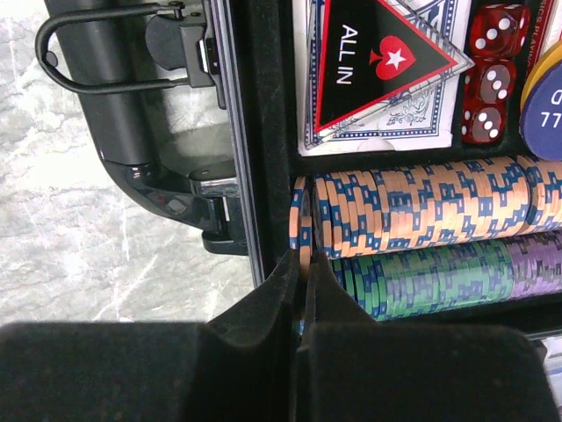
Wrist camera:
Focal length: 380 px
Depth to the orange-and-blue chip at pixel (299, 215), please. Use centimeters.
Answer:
14.9 cm
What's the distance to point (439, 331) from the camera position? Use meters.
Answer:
0.032 m
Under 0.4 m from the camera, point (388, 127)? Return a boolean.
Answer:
true
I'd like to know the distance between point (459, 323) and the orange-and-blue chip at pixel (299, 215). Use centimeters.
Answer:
12.6 cm
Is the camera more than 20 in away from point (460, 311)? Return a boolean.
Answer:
false
